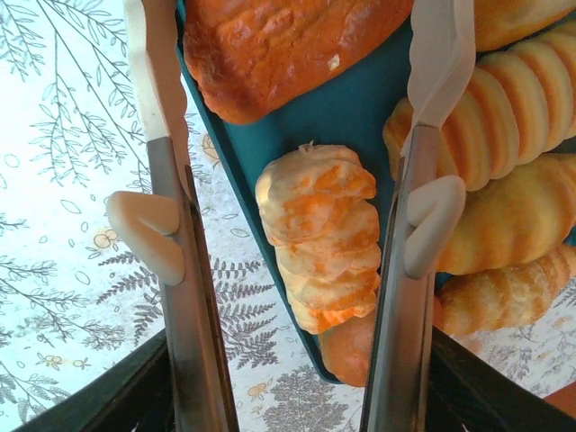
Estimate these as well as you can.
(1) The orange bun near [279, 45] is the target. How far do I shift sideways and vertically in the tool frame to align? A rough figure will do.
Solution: left: 1 centimetre, up: 7 centimetres
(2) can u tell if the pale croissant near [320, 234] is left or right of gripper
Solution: right
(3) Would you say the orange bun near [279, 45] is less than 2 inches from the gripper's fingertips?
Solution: no
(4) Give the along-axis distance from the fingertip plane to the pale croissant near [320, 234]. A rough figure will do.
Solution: roughly 8 centimetres
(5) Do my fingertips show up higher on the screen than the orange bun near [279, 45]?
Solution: no
